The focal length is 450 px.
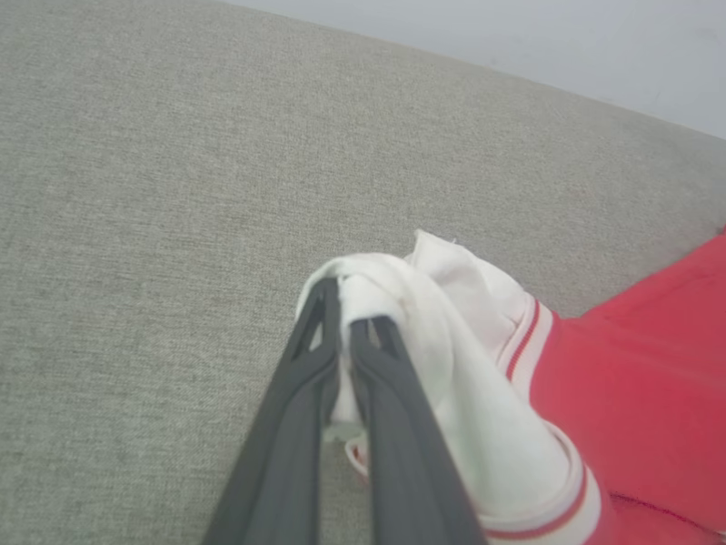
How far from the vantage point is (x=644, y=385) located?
0.210 m

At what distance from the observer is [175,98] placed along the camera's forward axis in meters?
0.261

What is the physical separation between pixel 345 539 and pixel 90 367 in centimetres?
11.0

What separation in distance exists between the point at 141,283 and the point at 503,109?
316 millimetres

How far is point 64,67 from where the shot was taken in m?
0.255

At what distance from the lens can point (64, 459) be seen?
5.69 inches

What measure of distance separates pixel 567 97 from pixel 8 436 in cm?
48.5

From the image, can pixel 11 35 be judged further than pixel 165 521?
Yes

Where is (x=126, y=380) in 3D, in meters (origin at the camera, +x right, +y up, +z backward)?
(-0.086, -0.039, -0.162)

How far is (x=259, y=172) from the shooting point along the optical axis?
9.47 inches

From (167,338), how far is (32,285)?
5.7 cm

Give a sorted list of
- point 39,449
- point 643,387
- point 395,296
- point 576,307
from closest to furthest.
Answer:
1. point 395,296
2. point 39,449
3. point 643,387
4. point 576,307

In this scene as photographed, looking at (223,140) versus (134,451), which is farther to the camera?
(223,140)

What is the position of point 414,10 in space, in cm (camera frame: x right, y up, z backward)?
(6.5, 33.4, -55.1)

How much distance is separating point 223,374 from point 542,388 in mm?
133

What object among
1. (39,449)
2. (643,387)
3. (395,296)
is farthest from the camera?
(643,387)

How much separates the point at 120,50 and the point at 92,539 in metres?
0.280

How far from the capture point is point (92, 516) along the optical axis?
0.459ft

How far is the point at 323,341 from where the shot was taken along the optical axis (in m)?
0.084

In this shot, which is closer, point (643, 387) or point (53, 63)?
point (643, 387)

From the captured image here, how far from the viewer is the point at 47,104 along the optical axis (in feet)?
0.759

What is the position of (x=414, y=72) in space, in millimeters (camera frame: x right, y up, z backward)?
(44, 174, -379)

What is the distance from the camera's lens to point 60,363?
0.520ft
